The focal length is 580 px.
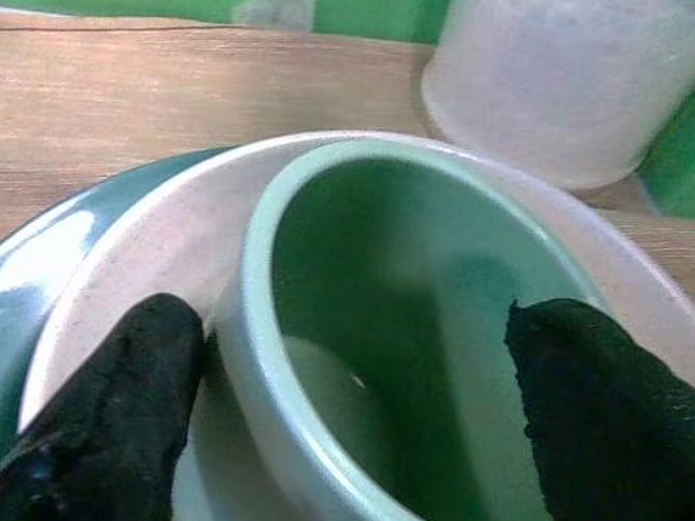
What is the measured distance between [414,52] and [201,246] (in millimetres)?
213

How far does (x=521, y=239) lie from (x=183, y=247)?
78 mm

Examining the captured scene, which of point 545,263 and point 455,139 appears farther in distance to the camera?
point 455,139

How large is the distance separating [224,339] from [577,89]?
18.7 centimetres

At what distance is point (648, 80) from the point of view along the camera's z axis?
22.0cm

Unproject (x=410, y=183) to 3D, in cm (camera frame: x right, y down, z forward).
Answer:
(1.2, -1.5, 11.8)

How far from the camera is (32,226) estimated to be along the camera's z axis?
17.0cm

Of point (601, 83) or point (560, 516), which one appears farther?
point (601, 83)

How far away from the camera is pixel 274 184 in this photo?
0.10 metres

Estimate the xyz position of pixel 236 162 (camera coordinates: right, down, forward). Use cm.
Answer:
(-2.8, -2.5, 14.5)

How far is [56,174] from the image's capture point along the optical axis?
8.65 inches

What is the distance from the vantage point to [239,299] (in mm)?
87

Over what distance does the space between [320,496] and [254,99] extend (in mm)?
221

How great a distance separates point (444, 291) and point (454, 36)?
158 millimetres

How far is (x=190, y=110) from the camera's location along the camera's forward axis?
0.26m

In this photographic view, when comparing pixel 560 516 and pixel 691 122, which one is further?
pixel 691 122

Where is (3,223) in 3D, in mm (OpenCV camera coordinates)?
(-125, -14, 204)

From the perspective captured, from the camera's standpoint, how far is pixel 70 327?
11.6 cm

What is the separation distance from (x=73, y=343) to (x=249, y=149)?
6.3cm

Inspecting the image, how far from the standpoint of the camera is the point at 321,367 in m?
0.15

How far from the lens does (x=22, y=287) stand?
0.16 metres

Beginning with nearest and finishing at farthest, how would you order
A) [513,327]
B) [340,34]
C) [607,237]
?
[513,327]
[607,237]
[340,34]

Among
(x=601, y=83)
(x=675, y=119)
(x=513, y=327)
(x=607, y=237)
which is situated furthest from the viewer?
(x=675, y=119)
